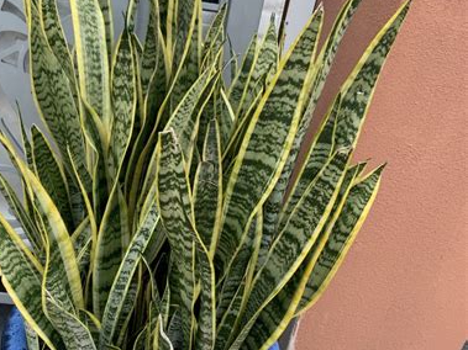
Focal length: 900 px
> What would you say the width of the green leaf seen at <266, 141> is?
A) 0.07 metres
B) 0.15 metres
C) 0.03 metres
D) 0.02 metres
A
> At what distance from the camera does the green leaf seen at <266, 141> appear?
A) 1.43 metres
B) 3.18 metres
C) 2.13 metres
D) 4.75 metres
A
